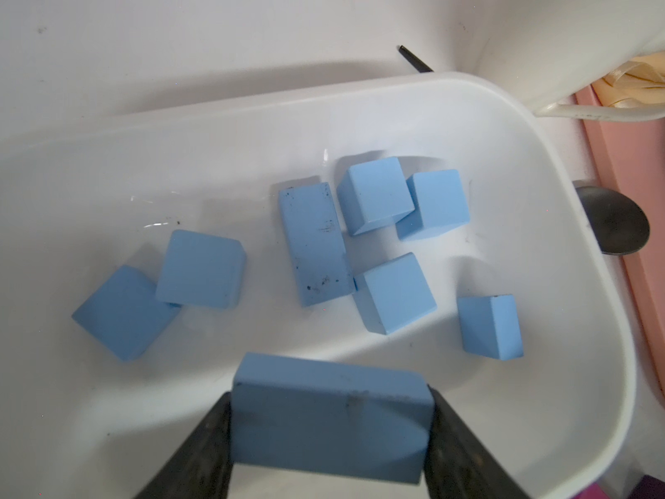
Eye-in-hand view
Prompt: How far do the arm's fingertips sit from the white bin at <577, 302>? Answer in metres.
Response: About 0.12 meters

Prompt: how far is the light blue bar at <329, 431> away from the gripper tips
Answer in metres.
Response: About 0.01 meters

